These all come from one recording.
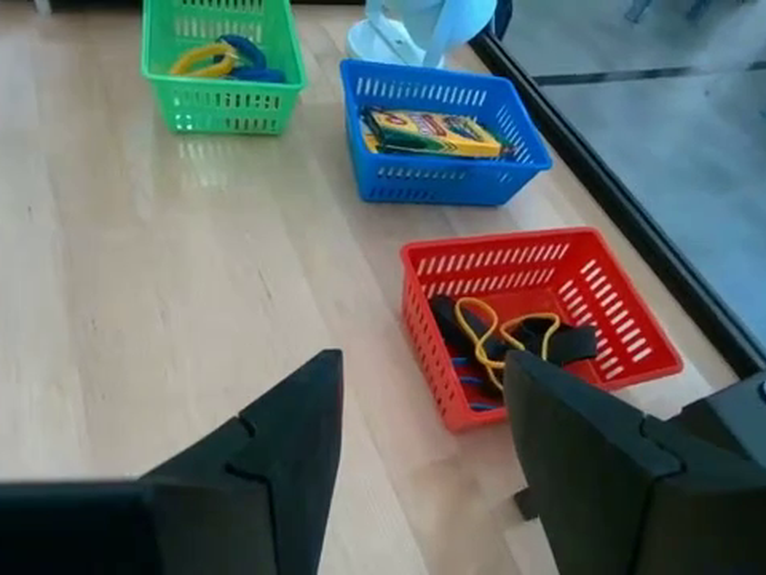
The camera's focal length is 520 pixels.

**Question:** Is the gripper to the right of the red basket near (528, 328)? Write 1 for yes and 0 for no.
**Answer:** 0

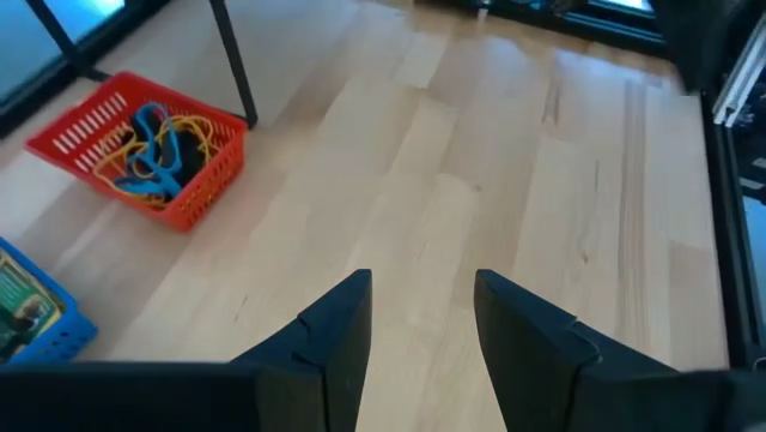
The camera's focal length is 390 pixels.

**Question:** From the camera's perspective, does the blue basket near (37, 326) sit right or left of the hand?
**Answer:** Left

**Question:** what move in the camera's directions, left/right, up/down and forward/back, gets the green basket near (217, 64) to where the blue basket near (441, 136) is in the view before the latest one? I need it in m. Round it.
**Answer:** Right 0.18 m, then down 0.07 m, then back 0.03 m

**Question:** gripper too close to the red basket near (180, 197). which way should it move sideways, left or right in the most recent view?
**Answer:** Right

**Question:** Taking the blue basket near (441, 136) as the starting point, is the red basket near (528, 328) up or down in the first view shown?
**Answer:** Down

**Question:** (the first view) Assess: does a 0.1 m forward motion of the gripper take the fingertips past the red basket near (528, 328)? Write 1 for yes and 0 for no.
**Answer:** 0

